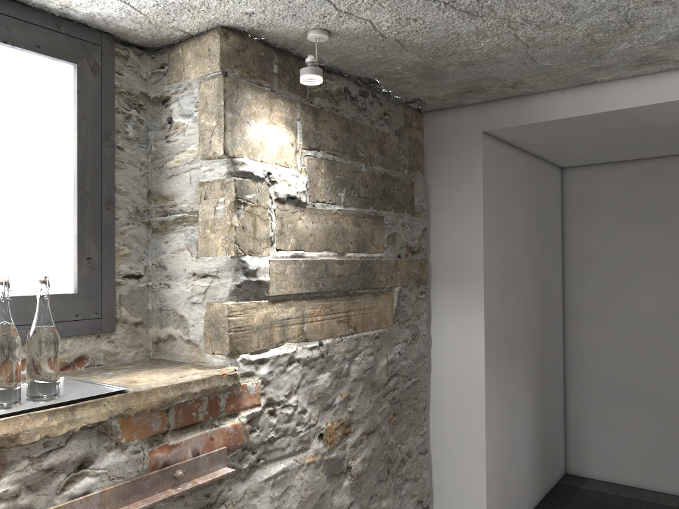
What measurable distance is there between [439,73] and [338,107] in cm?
43

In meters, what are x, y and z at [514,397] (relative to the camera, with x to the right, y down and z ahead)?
(0.92, 0.75, 3.08)

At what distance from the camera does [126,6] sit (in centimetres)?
171

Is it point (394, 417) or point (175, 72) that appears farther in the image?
point (394, 417)

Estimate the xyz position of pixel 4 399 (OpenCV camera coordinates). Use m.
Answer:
(-0.75, 0.32, 1.32)

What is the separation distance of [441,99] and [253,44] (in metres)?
1.09

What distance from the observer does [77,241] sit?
71.1 inches

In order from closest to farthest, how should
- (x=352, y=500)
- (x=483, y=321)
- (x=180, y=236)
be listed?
1. (x=180, y=236)
2. (x=352, y=500)
3. (x=483, y=321)

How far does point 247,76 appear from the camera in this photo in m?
1.91

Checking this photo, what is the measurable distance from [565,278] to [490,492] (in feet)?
5.38

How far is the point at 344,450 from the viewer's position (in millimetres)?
2300

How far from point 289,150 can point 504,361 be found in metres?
1.64

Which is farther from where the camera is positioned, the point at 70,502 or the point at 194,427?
the point at 194,427

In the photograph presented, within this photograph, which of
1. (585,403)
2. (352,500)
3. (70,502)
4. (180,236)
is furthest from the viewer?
(585,403)

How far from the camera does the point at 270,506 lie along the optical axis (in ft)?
6.38

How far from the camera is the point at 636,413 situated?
362 cm

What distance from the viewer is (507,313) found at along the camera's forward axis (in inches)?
119

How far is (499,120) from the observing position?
273cm

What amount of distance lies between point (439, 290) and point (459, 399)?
534mm

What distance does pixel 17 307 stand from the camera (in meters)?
1.66

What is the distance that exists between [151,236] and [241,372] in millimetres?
576

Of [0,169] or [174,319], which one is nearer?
[0,169]

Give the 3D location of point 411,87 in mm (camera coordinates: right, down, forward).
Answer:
(309, -719, 2525)
